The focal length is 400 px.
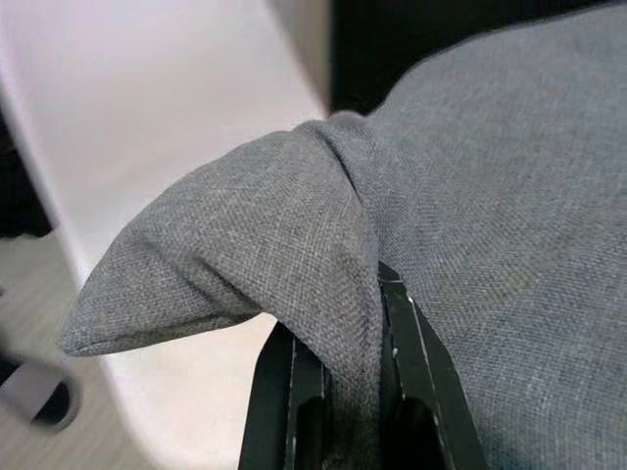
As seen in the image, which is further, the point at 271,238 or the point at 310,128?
the point at 310,128

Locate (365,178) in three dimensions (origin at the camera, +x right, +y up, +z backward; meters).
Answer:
(0.014, 0.016, -0.114)

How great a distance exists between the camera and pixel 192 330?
0.09 m

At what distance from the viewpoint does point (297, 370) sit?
6.7cm

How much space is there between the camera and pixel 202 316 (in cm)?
8.7

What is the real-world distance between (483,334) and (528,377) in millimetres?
12

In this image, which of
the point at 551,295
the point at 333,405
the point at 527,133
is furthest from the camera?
the point at 527,133

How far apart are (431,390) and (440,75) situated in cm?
13.5

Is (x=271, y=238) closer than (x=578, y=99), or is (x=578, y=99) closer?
(x=271, y=238)

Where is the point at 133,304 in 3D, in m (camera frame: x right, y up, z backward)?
(-0.040, -0.015, -0.087)

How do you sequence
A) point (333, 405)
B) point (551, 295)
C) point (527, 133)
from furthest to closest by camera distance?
point (527, 133) > point (551, 295) > point (333, 405)

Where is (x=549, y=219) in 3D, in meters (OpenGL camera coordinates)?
(0.064, 0.004, -0.110)

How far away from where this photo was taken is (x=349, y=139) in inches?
4.83

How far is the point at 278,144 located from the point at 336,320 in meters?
0.06

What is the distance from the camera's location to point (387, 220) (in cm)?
11.5

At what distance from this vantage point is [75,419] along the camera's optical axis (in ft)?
2.42

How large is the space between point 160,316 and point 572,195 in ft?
0.38

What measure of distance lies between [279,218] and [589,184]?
3.78 inches

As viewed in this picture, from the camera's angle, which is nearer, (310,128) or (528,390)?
(528,390)

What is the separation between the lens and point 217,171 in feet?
0.32

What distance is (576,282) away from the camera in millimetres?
97

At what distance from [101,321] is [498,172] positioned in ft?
0.38

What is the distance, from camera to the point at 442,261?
0.11 meters
